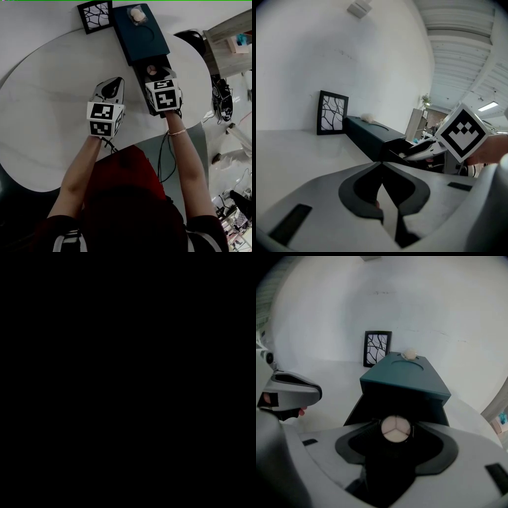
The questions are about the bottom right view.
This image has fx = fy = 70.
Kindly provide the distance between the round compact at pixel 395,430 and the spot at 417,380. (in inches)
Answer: 3.3 inches
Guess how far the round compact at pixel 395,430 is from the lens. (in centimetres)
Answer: 9.0 centimetres
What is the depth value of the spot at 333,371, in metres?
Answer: 0.305 metres
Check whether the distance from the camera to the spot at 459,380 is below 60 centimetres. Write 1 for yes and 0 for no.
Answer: 1
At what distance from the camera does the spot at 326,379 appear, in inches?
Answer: 10.0 inches
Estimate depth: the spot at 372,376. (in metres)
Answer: 0.126 metres
